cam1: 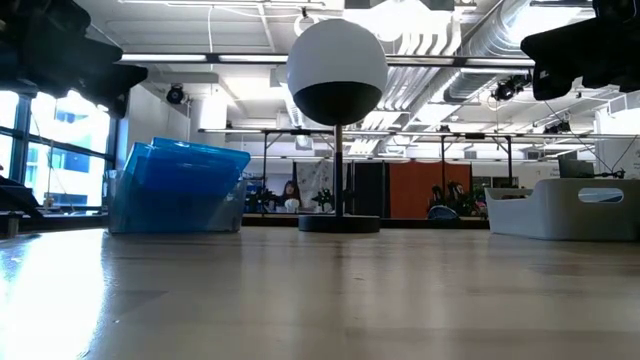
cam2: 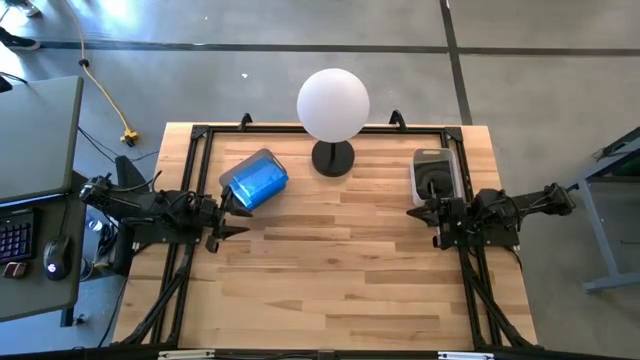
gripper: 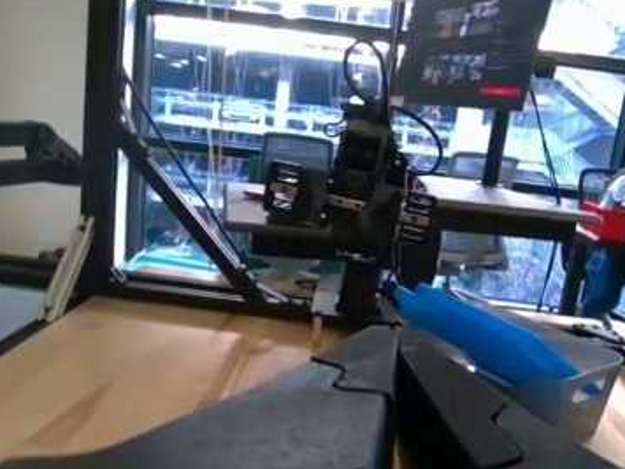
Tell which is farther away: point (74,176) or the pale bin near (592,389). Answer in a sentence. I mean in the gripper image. It would be point (74,176).
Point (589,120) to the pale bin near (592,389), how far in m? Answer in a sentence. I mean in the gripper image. My estimate is 3.0 meters.
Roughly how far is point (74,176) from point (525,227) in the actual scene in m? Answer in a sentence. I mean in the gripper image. The distance is about 1.0 meters.
